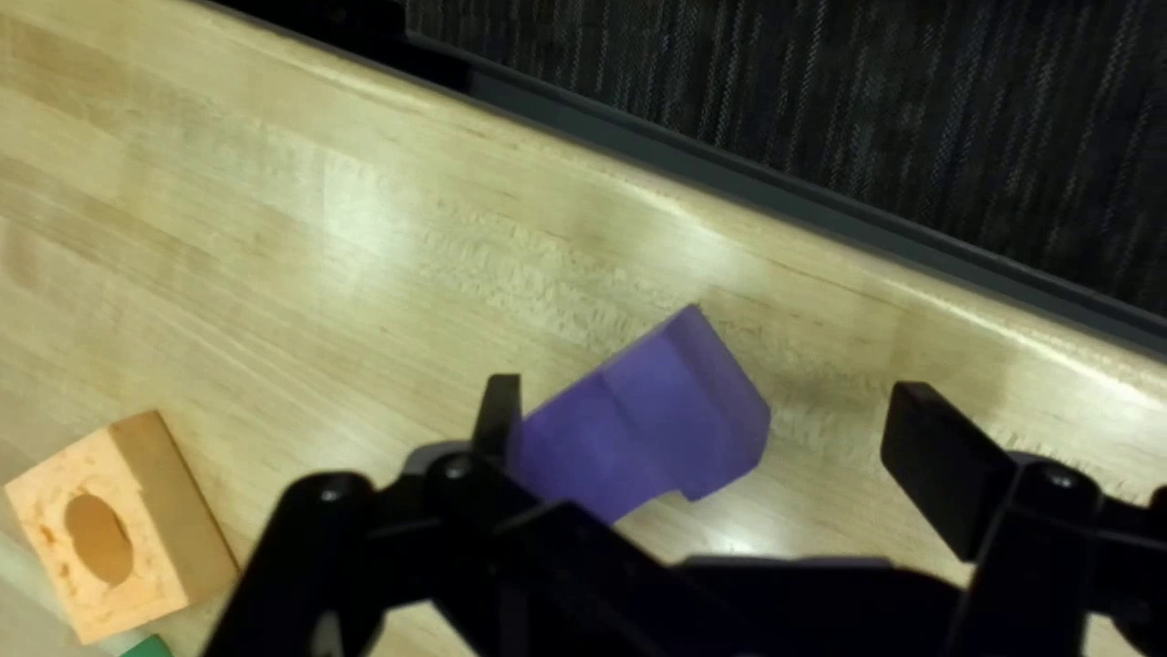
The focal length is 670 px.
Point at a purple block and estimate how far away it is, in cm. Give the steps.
Position in the image: (654, 430)
Edge pixels: (593, 371), (673, 489)
Size in the image = sqrt((673 - 593)**2 + (489 - 371)**2) = 143 px
Real size ~ 3.4 cm
Depth = focal length * real size / size in the image = 670 * 3.4 / 143 = 15.9 cm
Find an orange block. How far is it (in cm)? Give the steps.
Position in the image: (168, 546)
Edge pixels: (76, 442), (164, 614)
Size in the image = sqrt((164 - 76)**2 + (614 - 442)**2) = 193 px
Real size ~ 7.4 cm
Depth = focal length * real size / size in the image = 670 * 7.4 / 193 = 25.7 cm
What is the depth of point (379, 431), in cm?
23.1
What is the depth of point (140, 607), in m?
0.259
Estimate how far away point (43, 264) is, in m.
0.274
